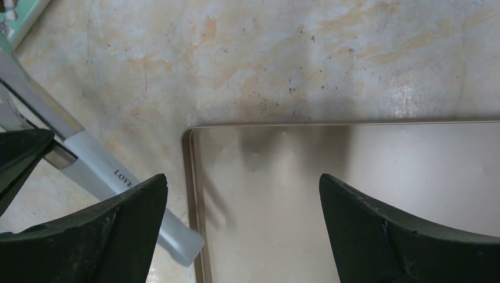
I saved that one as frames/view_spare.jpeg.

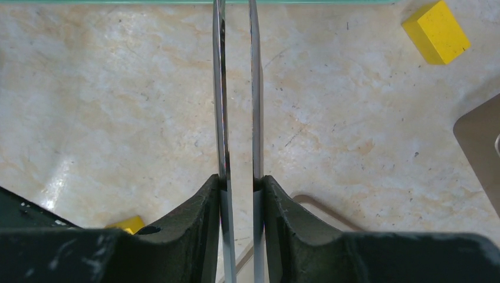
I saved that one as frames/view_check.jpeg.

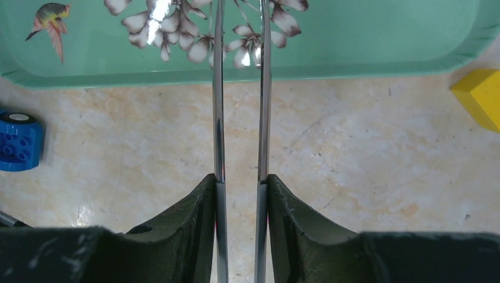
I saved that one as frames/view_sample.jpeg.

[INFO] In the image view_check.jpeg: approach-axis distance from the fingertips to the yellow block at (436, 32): 0.13 metres
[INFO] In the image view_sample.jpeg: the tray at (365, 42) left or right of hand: Right
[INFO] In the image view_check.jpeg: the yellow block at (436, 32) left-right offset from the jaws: Right by 0.17 metres
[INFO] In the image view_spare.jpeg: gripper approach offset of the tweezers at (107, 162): 0.05 metres
